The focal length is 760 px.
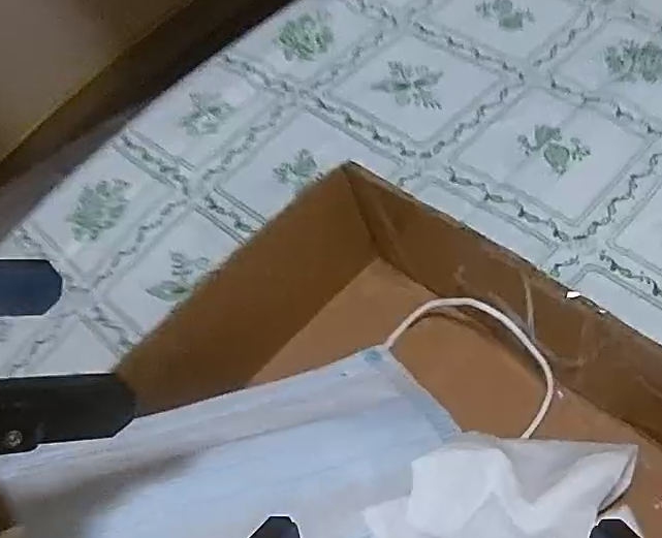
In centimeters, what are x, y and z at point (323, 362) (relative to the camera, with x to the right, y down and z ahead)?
(-0.3, 4.2, 34.4)

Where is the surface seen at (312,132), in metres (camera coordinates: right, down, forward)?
(-0.012, -0.079, 0.443)

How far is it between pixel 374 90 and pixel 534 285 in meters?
0.22

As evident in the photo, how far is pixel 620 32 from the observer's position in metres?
0.43

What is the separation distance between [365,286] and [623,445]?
0.15 metres

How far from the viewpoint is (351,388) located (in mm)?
307

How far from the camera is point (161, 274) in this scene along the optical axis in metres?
0.41

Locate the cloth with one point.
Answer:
(509,525)

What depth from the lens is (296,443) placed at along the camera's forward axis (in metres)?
0.28

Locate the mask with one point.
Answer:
(261,452)

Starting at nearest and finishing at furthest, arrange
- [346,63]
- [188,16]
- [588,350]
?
1. [588,350]
2. [346,63]
3. [188,16]

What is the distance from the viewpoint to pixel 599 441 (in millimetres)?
283

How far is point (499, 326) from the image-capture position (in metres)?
0.32

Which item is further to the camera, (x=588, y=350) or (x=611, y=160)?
(x=611, y=160)

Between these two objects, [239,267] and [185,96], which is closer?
[239,267]

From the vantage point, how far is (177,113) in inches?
19.27

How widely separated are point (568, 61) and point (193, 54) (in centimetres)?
117.3

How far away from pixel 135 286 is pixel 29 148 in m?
1.10

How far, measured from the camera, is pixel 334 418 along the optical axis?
288 mm
